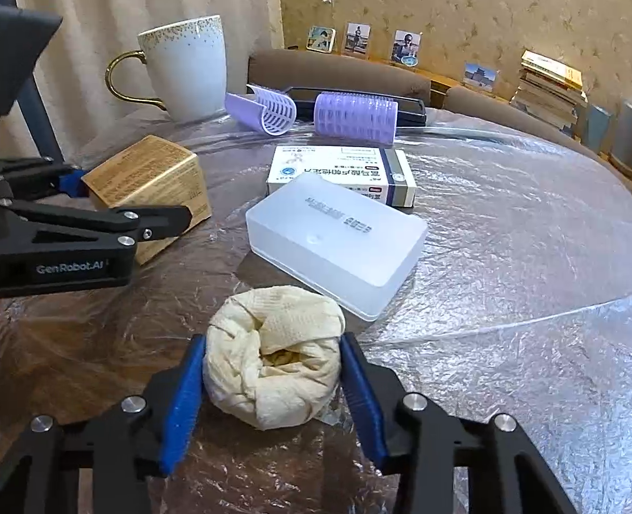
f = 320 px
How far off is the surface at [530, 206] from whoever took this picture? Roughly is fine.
Roughly 8 in
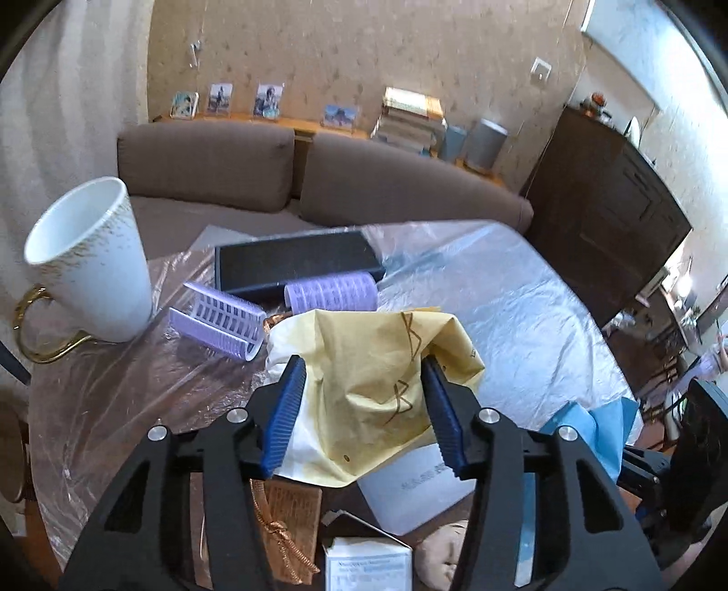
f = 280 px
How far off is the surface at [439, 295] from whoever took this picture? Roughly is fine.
Roughly 11 in
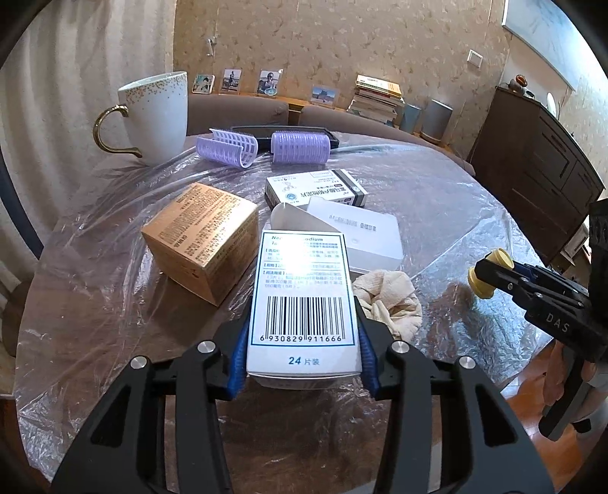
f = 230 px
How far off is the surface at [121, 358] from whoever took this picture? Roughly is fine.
Roughly 4 in
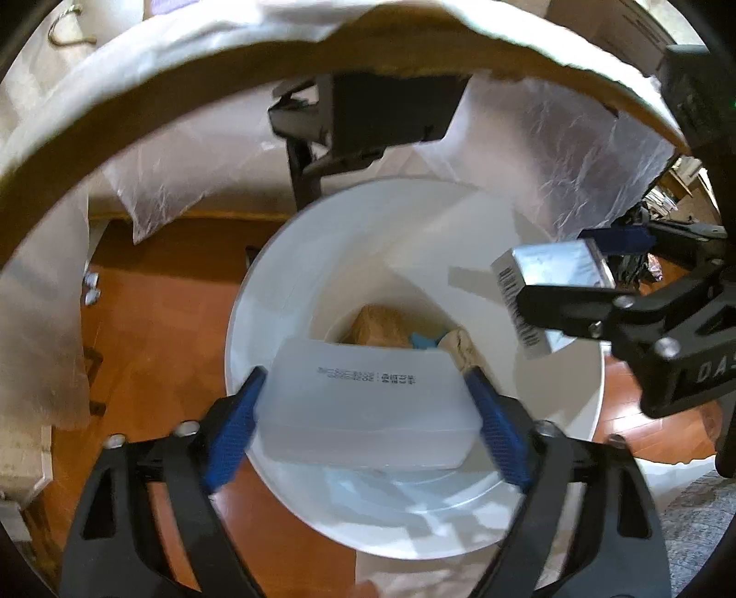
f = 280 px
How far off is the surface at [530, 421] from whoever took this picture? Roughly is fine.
Roughly 3 in
